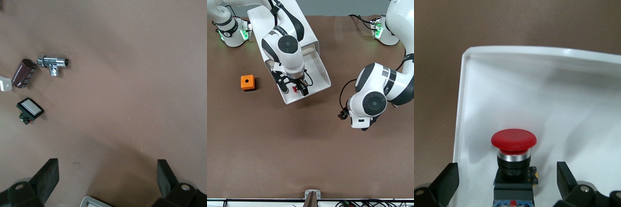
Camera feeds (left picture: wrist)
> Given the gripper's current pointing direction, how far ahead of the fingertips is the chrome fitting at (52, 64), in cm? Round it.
about 17 centimetres
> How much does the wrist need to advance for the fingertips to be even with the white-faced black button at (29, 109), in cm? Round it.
about 21 centimetres
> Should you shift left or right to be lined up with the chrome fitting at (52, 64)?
left
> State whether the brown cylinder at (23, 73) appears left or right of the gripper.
left
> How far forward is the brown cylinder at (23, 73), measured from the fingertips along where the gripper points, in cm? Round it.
about 19 centimetres
